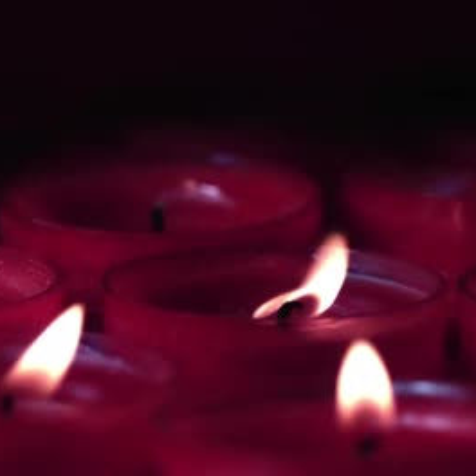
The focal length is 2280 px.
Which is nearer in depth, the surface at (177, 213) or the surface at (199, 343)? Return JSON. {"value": "surface at (199, 343)"}
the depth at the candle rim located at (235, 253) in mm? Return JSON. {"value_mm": 276}
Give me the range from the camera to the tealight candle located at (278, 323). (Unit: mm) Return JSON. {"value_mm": 243}
